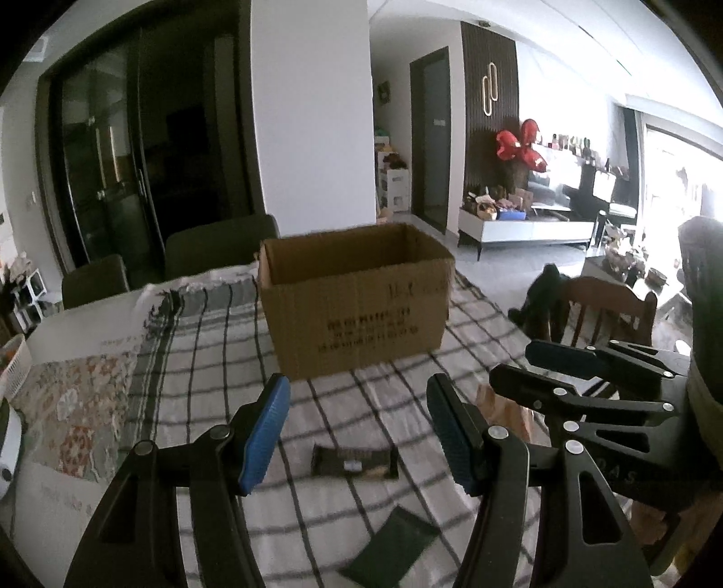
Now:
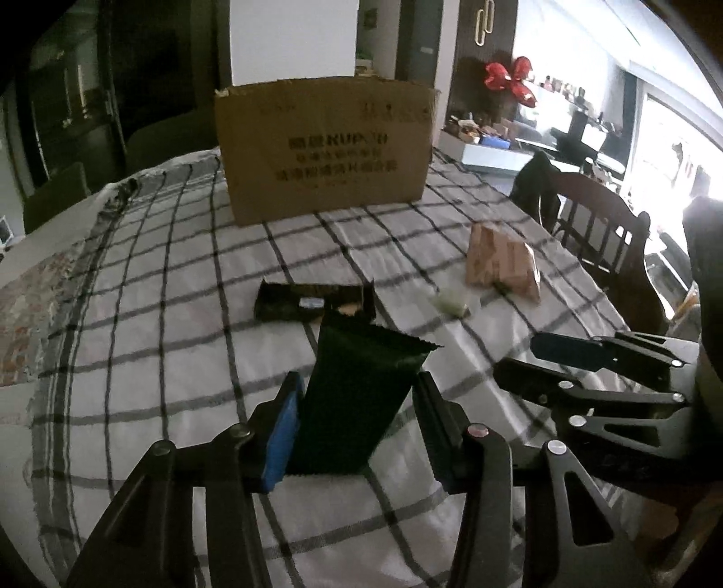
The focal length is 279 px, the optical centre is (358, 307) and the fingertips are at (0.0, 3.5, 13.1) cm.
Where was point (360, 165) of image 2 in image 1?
[387, 334]
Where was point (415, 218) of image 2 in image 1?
[433, 371]
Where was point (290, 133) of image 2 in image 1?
[328, 317]
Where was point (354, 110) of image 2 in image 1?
[381, 293]
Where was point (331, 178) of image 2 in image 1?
[363, 346]
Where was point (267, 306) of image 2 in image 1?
[320, 465]
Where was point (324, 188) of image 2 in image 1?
[357, 353]
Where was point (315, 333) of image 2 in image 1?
[356, 487]
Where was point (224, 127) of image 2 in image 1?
[272, 312]
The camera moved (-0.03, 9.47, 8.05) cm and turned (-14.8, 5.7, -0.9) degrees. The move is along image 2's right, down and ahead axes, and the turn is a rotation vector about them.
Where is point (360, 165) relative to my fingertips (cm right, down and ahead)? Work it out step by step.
In image 1: (387, 334)
Lens distortion: too large to triangulate
Depth by eye ≈ 27.0 cm
Right of the camera ≈ 0.2 cm
Down from the camera ≈ -15.2 cm
Offset = (right, down, depth) - fingertips = (0.2, -15.2, 27.0) - (0.0, 3.5, 13.1) = (0.2, -18.7, 13.9) cm
Between the fingers? no
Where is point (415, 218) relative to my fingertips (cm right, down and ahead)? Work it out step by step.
In image 1: (433, 371)
Lens distortion: too large to triangulate
Depth by eye ≈ 30.5 cm
Right of the camera ≈ 6.6 cm
Down from the camera ≈ -10.3 cm
Offset = (right, down, depth) - fingertips = (6.6, -10.3, 30.5) - (0.0, 3.5, 13.1) = (6.6, -13.8, 17.4) cm
Between the fingers? no
